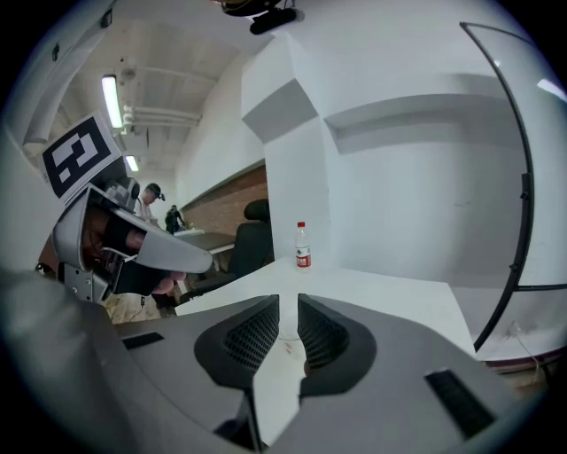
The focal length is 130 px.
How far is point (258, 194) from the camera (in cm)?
116.8
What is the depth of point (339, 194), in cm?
62.9
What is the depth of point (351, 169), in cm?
63.2
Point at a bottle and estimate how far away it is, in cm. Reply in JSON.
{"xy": [302, 240], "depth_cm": 52.9}
